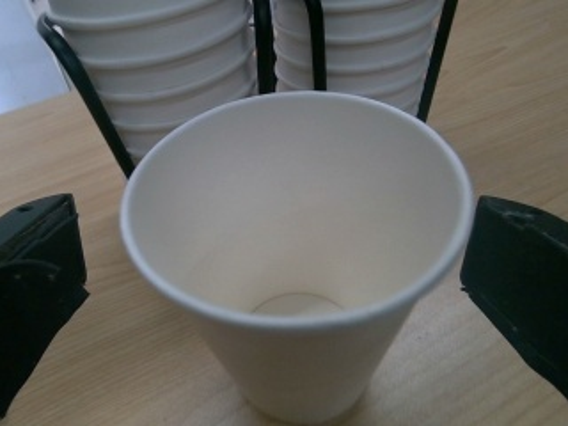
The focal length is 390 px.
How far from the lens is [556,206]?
0.777 ft

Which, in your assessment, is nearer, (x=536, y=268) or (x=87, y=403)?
(x=536, y=268)

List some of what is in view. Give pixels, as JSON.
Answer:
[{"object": "white paper cup", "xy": [295, 258]}]

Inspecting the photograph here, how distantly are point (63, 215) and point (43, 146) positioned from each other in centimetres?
30.2

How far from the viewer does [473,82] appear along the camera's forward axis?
13.39 inches

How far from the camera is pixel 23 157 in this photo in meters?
0.311

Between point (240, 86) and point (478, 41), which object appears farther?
point (478, 41)

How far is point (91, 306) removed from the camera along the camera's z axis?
0.204 meters

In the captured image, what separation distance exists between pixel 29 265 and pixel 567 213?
26.6 cm

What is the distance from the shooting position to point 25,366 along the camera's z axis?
65 mm

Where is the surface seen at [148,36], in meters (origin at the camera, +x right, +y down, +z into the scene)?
(-0.050, -0.066, 0.138)

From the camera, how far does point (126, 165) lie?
0.178 metres

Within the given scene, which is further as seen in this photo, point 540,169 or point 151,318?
point 540,169

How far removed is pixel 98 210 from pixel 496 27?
420mm

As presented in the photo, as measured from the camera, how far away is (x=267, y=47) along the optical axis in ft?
0.543

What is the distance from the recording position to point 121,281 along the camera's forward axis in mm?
215

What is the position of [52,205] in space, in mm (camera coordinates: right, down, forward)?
(-48, -2, 75)

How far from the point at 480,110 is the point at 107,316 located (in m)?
0.301
